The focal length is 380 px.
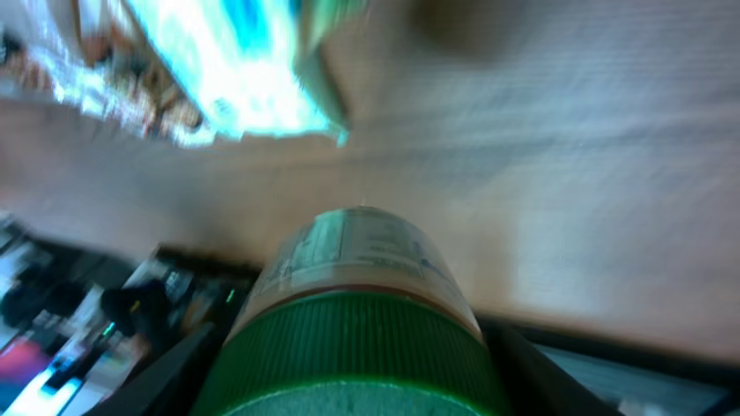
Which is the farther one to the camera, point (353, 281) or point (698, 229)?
point (698, 229)

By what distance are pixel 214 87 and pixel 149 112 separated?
5.2 cm

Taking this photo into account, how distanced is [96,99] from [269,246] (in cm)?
17.8

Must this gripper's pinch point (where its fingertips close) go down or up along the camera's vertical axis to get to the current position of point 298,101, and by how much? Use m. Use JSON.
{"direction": "up", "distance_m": 0.081}

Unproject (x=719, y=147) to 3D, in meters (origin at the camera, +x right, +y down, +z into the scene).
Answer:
(0.133, -0.022, 0.140)

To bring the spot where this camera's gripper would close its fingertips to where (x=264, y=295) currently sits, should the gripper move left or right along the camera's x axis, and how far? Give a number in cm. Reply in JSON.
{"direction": "left", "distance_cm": 2.3}

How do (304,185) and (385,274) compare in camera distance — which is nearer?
(385,274)

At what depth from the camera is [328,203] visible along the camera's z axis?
26.3 cm

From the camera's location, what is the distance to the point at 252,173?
0.884 ft

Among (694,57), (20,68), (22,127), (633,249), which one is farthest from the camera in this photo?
(22,127)

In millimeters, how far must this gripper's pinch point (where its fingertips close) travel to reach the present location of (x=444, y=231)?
155

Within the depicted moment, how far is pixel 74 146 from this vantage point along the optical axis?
0.34 m

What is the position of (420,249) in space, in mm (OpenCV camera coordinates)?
(14, 11, 96)

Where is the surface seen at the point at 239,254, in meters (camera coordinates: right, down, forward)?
(-0.133, 0.051, 0.392)

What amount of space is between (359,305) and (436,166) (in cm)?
14.0

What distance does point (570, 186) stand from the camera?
0.582 feet

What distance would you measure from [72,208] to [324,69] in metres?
0.48

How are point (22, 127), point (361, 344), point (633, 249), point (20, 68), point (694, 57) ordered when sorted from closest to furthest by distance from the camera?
point (361, 344) → point (694, 57) → point (633, 249) → point (20, 68) → point (22, 127)

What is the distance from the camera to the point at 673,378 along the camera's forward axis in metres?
0.25

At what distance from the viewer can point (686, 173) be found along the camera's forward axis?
5.99 inches

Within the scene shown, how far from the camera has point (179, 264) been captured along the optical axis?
441 mm

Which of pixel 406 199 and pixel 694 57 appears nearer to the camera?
pixel 694 57

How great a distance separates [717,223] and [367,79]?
0.556 feet

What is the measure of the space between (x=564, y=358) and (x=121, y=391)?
1.013ft

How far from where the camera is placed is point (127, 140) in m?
0.29

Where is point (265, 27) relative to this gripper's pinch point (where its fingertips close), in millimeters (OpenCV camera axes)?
(-31, -89, 19)

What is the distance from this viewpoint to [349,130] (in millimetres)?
202
